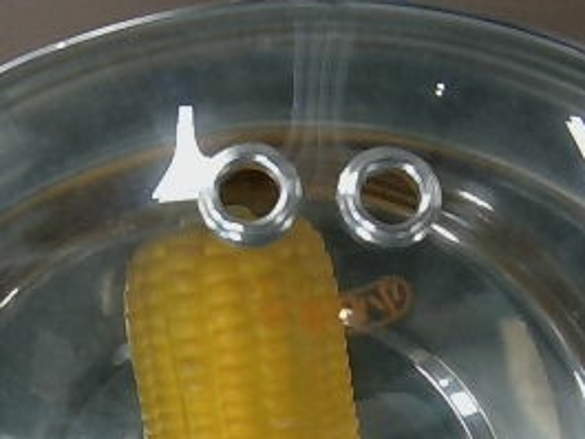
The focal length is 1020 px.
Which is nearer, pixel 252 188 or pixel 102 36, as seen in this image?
pixel 102 36

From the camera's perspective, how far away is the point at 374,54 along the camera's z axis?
188 millimetres

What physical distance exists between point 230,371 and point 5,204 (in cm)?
5.9

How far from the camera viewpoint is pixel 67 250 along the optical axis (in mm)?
214

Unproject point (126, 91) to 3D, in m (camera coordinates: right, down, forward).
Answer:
(-0.030, -0.023, 0.186)

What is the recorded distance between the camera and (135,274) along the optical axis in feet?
0.721

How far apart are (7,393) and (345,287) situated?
0.086 m

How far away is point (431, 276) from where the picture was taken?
9.84 inches

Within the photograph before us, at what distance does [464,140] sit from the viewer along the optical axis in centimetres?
19.9

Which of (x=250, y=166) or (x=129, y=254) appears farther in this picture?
(x=129, y=254)

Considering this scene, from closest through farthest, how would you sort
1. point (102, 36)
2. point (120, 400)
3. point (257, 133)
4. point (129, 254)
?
point (102, 36), point (257, 133), point (129, 254), point (120, 400)

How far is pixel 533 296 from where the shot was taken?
239 millimetres

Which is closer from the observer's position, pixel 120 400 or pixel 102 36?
pixel 102 36

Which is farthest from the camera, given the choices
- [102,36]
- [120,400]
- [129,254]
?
[120,400]

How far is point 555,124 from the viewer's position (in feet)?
0.630

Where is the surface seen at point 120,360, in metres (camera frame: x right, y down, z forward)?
(-0.044, 0.036, 0.256)

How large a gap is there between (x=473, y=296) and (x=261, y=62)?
0.093 metres

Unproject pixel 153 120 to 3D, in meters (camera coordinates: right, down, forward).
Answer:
(-0.026, -0.018, 0.192)

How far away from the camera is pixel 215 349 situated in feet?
0.706

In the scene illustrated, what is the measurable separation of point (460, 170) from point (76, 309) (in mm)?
92

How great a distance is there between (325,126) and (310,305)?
0.043 m

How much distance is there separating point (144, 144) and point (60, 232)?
28mm

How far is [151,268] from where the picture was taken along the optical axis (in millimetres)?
217
